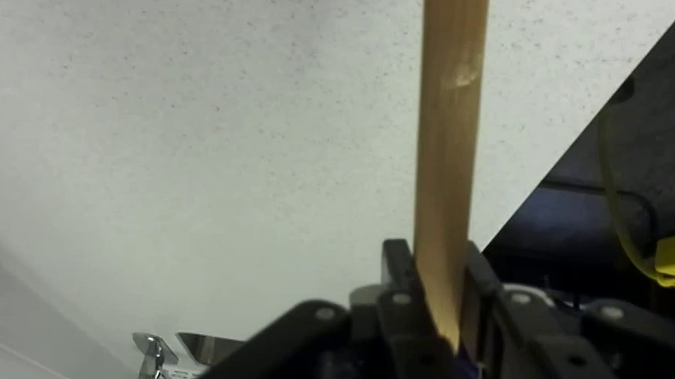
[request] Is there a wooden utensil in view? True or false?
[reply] True.
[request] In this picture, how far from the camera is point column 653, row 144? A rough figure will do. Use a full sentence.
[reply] Relative to the camera, point column 653, row 144 sits at a depth of 1.54 m.
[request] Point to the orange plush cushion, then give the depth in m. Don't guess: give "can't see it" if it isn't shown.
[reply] can't see it
